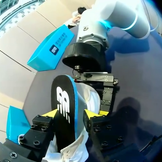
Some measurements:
### Between the point at [65, 80] and the insole at [63, 101], what's the distance? Give it in mm.
Estimated: 33 mm.

### Between the point at [18, 56] and the point at [48, 25], what's the distance? Give it in mm.
Estimated: 1346 mm.

### Between the point at [18, 52] and the point at [110, 99], what's the distance? Give it in mm.
Estimated: 1904 mm.

### Between the point at [73, 47] and the point at [100, 47], what's the distance? Give it in mm.
Estimated: 67 mm.

### Estimate depth: the point at [110, 99]. Give it in mm.
I'd estimate 133 mm.

### farther from camera: the insole at [63, 101] or the point at [18, 52]?
Farther: the point at [18, 52]

### For the point at [73, 47] and the point at [100, 47], which is farther from the camera?
The point at [100, 47] is the more distant one.

### Please report how much more distance separates the camera from the point at [48, 25] than from the point at [65, 80]. Give it in mm.
It's 1454 mm farther away.

